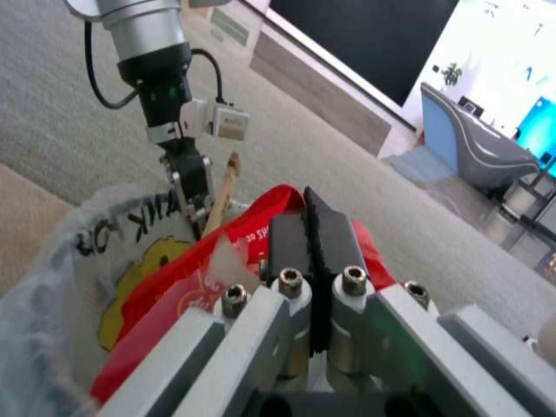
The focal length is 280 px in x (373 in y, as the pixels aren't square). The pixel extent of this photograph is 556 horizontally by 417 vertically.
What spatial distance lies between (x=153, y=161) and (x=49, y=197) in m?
0.337

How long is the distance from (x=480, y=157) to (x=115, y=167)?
4866 mm

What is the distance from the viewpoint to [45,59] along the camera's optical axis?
1.050 metres

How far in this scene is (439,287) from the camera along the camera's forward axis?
155.0 centimetres

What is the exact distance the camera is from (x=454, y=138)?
4.299 m

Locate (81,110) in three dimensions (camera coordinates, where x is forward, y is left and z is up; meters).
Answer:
(0.959, 0.667, 0.247)

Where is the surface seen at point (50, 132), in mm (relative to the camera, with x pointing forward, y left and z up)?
(822, 663, 162)

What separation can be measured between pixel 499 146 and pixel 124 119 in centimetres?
495.9

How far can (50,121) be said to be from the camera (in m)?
0.851

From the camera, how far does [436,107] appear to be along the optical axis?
4.380 m

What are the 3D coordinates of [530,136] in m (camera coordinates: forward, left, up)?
(4.226, -3.808, 0.790)

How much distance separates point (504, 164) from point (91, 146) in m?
5.101

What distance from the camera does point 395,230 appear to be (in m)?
1.743

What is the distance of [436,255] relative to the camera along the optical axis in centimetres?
185.5

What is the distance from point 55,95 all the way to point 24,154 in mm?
292

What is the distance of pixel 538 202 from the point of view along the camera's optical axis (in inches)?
164.98

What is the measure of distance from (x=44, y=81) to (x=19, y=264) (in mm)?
660

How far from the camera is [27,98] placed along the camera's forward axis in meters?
0.871
